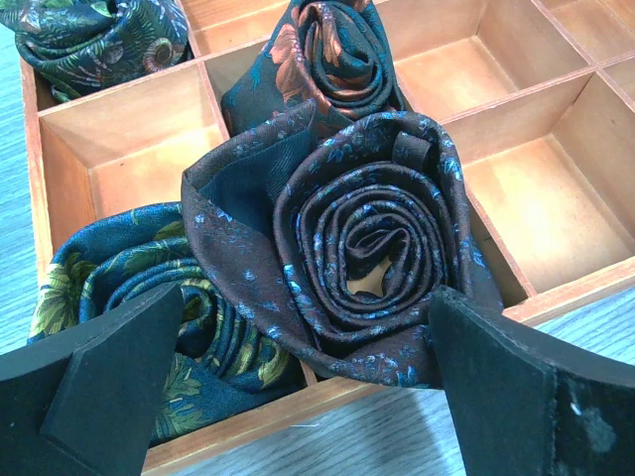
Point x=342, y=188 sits 163 millimeters from the camera.
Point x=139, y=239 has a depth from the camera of 166 millimeters.
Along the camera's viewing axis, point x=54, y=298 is 148 millimeters out.
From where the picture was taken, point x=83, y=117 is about 212 millimeters away.
